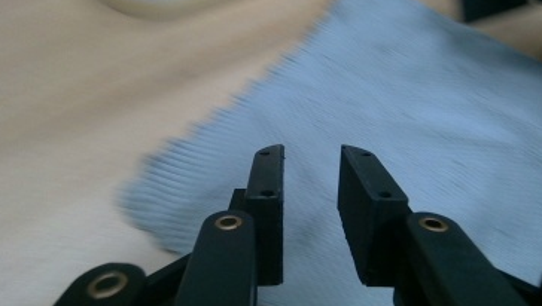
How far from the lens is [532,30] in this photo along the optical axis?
246 millimetres

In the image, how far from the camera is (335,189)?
5.75 inches

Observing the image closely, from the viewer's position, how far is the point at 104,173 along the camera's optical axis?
0.137 m

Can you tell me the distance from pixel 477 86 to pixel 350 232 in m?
0.168

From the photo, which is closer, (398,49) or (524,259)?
(524,259)

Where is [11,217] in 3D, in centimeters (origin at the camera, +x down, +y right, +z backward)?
(2.4, -9.7, -12.3)

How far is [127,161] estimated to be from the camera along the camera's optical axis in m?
0.141

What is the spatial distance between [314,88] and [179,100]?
0.238ft

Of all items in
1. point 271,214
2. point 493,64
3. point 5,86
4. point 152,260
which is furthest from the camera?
point 493,64

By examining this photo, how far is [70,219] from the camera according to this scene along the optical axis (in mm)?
125

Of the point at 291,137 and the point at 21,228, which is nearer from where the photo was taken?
the point at 21,228

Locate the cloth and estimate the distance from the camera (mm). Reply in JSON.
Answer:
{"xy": [448, 125], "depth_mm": 179}

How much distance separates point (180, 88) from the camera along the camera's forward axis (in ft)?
0.545

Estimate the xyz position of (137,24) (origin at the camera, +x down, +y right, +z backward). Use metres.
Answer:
(-0.073, -0.075, -0.185)

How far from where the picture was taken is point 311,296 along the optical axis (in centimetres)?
12.2

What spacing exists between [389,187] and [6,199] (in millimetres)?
139

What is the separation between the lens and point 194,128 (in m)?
0.155
